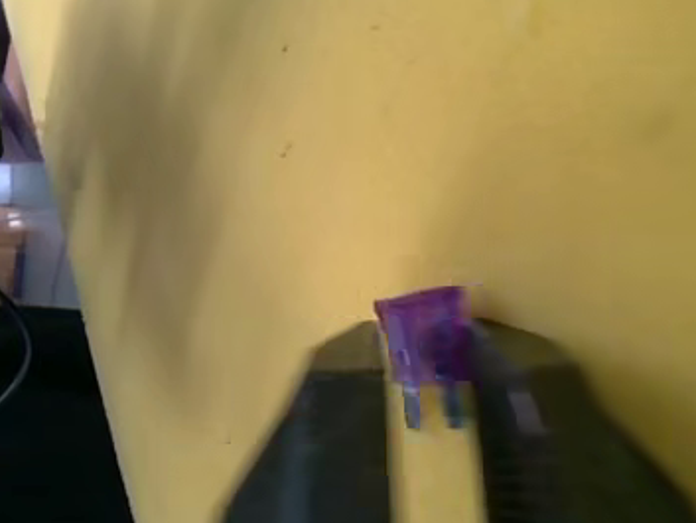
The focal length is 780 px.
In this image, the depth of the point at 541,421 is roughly 3in.
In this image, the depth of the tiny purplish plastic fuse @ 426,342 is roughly 4in.
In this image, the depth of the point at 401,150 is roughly 5in.
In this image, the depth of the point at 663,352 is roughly 3in.
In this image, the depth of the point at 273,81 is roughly 6in.
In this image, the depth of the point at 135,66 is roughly 10in.
